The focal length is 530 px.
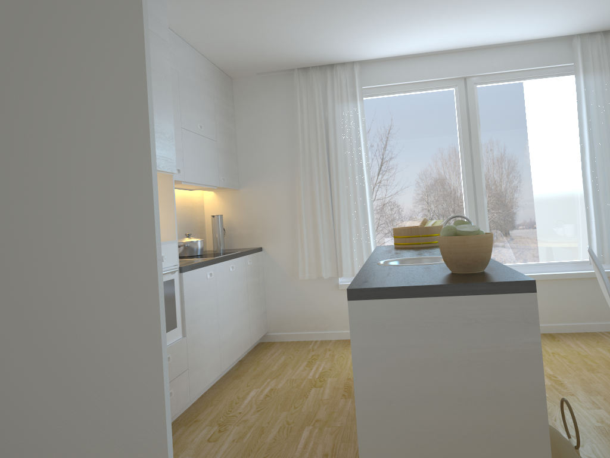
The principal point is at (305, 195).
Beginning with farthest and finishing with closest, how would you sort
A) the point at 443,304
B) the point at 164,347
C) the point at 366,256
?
the point at 366,256 → the point at 443,304 → the point at 164,347

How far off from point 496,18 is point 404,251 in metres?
2.21

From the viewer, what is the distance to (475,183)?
201 inches

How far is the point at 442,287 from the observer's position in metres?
1.72

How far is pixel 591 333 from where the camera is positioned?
472cm

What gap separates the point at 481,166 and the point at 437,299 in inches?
143

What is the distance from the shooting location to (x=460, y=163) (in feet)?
16.8

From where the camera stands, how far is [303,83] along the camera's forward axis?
528 centimetres

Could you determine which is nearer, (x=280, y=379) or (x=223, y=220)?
(x=280, y=379)

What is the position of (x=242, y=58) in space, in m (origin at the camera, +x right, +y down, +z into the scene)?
(-0.57, -1.25, 4.81)

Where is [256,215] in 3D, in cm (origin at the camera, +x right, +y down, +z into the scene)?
(-49, 20, 537)

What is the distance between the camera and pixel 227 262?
4269 mm

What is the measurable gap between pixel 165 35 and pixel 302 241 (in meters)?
2.49

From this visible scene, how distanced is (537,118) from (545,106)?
138mm

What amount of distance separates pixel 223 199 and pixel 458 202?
235 centimetres

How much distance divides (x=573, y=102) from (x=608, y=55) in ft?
1.63

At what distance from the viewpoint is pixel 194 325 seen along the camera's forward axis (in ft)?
11.5

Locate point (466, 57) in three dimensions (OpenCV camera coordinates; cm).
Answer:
(155, -132, 506)

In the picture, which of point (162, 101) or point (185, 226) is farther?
point (185, 226)

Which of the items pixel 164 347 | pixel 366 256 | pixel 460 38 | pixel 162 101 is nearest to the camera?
pixel 164 347

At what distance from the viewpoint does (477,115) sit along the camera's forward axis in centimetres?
510

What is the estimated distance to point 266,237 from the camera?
210 inches

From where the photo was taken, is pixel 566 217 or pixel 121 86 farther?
pixel 566 217
